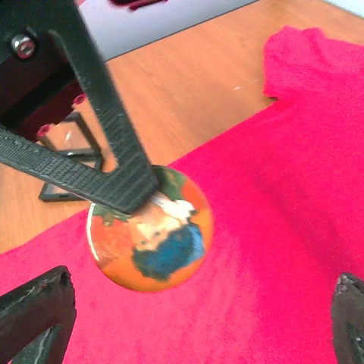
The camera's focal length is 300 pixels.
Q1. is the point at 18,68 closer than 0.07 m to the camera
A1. no

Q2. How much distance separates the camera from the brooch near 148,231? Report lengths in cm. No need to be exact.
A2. 10 cm

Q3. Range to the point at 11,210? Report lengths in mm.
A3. 387 mm

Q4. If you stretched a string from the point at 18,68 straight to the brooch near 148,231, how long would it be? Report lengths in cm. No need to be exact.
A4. 7 cm

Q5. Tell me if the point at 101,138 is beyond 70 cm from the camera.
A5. no

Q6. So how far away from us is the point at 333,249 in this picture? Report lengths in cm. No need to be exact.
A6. 28 cm

